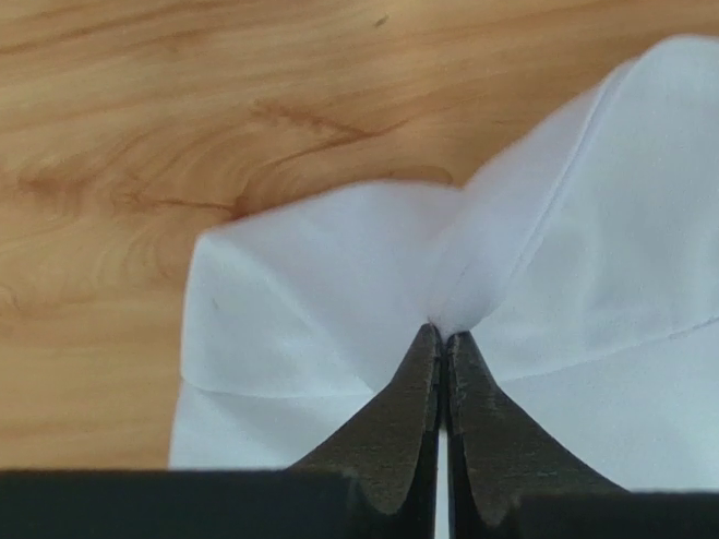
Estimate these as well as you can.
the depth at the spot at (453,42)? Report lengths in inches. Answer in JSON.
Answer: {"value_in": 7.5}
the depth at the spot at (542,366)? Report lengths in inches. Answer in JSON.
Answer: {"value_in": 7.8}
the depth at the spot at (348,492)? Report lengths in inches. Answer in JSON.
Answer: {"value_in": 1.4}
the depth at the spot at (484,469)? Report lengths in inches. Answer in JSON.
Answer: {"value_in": 3.1}
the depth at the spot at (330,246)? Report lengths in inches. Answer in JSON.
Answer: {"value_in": 8.0}
